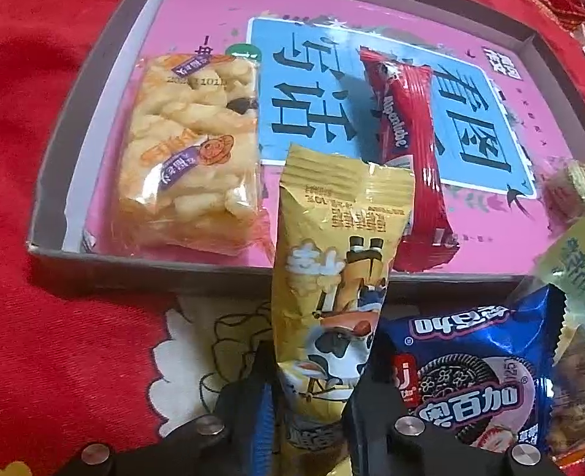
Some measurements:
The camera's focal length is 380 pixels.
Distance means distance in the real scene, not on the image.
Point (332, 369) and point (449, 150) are 6 inches apart.
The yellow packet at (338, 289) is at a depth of 3 inches.
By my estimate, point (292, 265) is 3 inches from the camera.
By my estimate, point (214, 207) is 4 inches from the camera.
